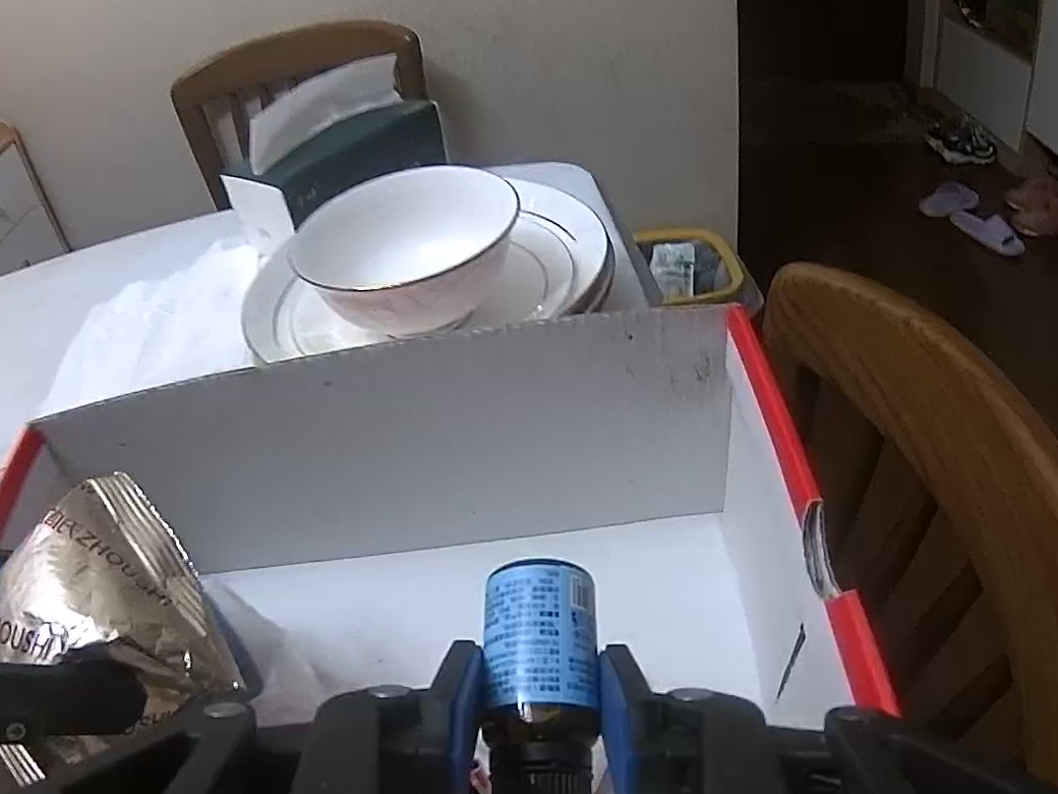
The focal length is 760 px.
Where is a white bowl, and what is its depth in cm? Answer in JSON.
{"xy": [404, 253], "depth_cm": 38.9}
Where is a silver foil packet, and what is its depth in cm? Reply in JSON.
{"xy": [104, 570], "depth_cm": 16.9}
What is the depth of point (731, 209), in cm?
133.0
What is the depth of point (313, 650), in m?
0.30
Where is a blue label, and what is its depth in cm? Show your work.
Position in the image: (539, 639)
Edges: (483, 636), (595, 636)
Span in the image = 595 - 483 = 112 px
Actual span ≈ 2.2 cm
Distance from the camera = focal length × actual span / span in the image = 760 × 2.2 / 112 = 14.9 cm
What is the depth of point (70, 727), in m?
0.14
